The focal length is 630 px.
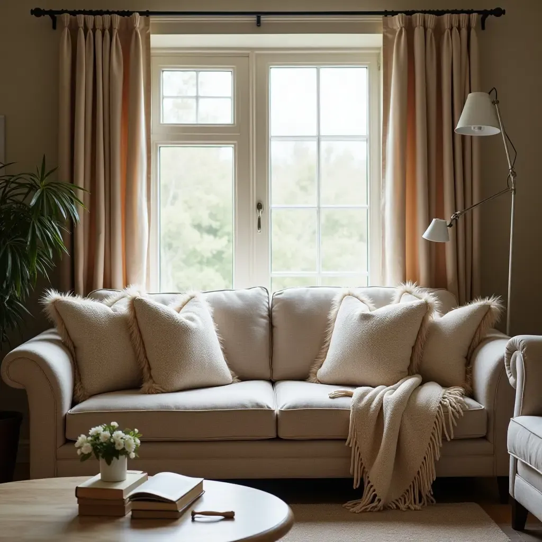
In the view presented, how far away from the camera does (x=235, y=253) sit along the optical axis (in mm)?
3830

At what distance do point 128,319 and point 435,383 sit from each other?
1446 millimetres

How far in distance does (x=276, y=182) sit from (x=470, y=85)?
124 cm

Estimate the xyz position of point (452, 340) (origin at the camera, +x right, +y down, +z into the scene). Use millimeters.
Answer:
(839, 320, 2926)

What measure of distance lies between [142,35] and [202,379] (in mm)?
1994

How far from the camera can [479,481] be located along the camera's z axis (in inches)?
120

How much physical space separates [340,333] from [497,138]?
1.58 m

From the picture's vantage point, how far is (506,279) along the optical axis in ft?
12.1

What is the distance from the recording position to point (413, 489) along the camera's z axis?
104 inches

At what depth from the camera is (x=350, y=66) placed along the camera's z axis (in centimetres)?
386

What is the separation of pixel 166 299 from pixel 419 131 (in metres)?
1.69

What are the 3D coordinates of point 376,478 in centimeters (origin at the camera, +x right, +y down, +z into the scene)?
(43, 85, 260)

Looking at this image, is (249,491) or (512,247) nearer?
(249,491)

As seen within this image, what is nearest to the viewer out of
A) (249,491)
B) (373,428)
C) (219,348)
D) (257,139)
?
(249,491)

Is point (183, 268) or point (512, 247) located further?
point (183, 268)

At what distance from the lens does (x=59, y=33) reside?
362 centimetres

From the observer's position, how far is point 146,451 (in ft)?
8.66

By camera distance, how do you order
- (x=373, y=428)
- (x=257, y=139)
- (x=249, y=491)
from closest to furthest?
(x=249, y=491), (x=373, y=428), (x=257, y=139)

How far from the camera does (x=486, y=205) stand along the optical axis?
3689mm

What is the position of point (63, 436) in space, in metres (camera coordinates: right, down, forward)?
(-0.87, 0.69, 2.66)

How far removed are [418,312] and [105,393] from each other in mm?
1496

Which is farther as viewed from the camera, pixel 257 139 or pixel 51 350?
pixel 257 139

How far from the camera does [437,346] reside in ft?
9.68
